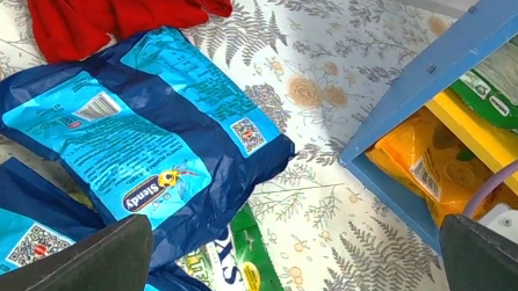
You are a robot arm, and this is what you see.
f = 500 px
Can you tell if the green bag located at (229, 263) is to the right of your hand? no
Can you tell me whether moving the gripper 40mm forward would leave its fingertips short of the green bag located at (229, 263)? yes
